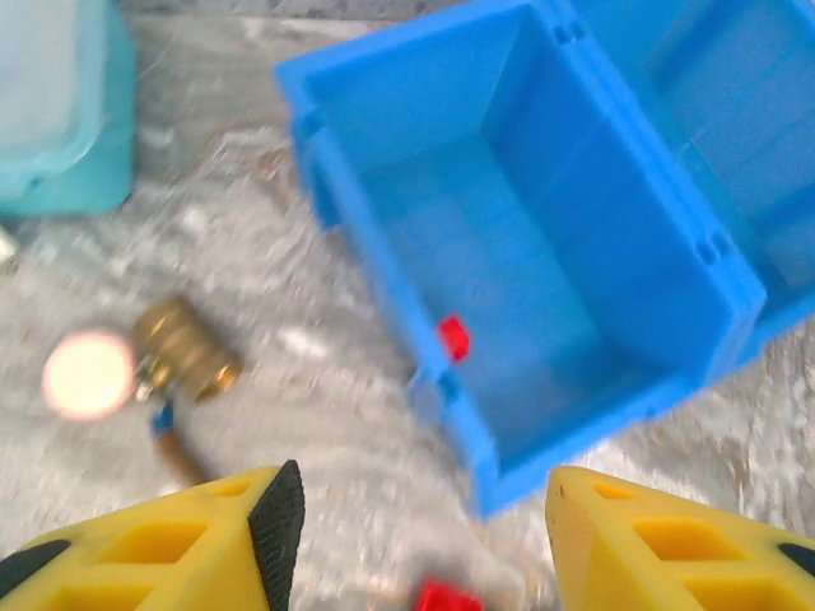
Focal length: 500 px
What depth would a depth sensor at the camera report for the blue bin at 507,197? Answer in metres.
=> 0.355 metres
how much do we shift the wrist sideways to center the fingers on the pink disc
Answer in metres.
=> left by 0.185 metres
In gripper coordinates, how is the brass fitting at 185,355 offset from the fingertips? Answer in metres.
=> left by 0.128 metres; down by 0.070 metres; forward by 0.164 metres
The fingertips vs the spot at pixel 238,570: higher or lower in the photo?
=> higher
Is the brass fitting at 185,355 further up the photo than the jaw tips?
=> yes
